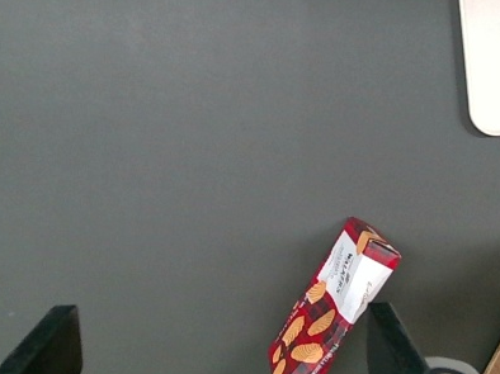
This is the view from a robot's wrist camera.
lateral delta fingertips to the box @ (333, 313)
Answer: 10.3 centimeters right.
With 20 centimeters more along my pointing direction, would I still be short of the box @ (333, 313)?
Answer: Yes.
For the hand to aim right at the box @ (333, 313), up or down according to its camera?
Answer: Down.
